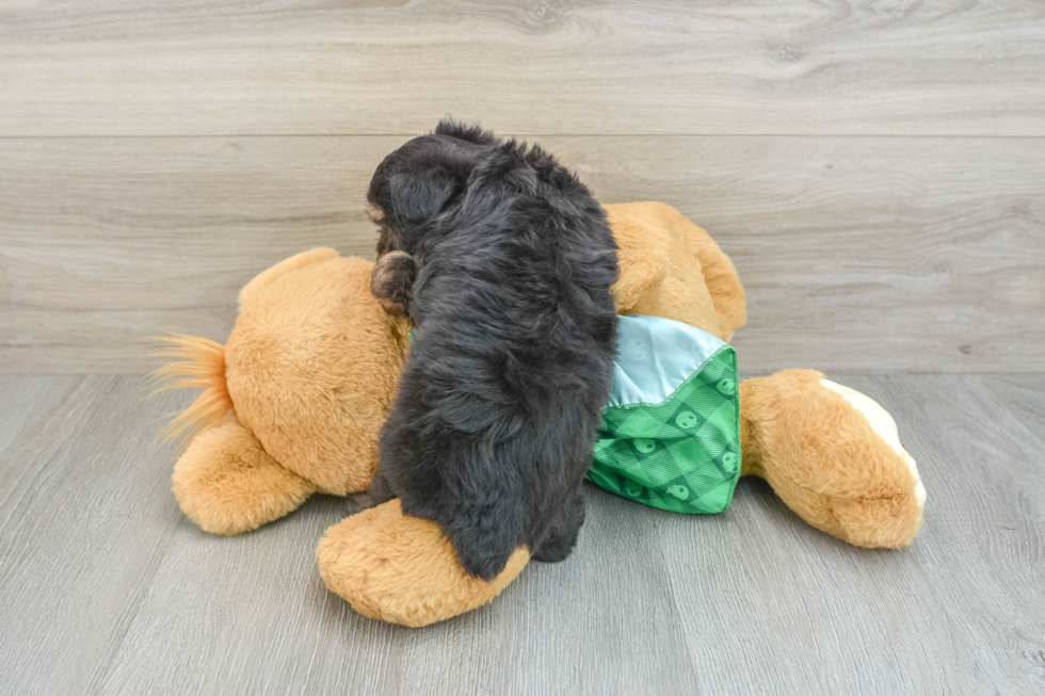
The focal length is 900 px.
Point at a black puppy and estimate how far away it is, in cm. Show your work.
Pixel: (492, 341)
Endpoints: (476, 127), (501, 568)
Size in the image = sqrt((501 - 476)^2 + (568 - 127)^2) = 442 px
Real size: about 23.6 cm
Depth = focal length * real size / size in the image = 900 * 23.6 / 442 = 48.1 cm
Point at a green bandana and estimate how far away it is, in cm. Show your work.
Pixel: (670, 417)
Endpoints: (663, 318), (676, 510)
Size in the image = sqrt((676 - 663)^2 + (510 - 318)^2) = 192 px
Real size: about 12.0 cm
Depth = focal length * real size / size in the image = 900 * 12.0 / 192 = 56.2 cm
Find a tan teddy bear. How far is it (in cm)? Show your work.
Pixel: (349, 384)
Endpoints: (173, 426), (893, 421)
Size in the image = sqrt((893 - 173)^2 + (426 - 421)^2) = 720 px
Real size: about 44.9 cm
Depth = focal length * real size / size in the image = 900 * 44.9 / 720 = 56.1 cm
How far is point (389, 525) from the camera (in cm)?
49.1
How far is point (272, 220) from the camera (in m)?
0.704
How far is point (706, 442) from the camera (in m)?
0.569
